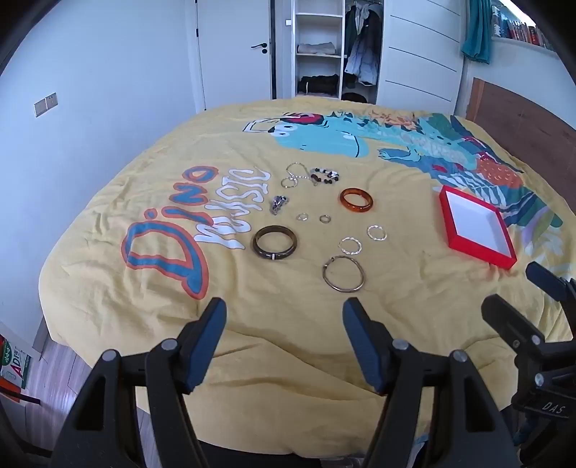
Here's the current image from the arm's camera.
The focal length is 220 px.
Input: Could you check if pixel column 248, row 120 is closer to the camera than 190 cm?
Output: yes
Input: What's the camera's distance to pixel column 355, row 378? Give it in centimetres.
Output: 22.9 cm
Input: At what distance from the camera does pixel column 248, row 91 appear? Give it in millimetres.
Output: 1815 mm
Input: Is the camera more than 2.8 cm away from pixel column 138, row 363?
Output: yes
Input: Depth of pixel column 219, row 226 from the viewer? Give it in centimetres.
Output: 39.2 cm
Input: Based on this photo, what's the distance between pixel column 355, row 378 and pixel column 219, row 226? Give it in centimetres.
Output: 33.1 cm
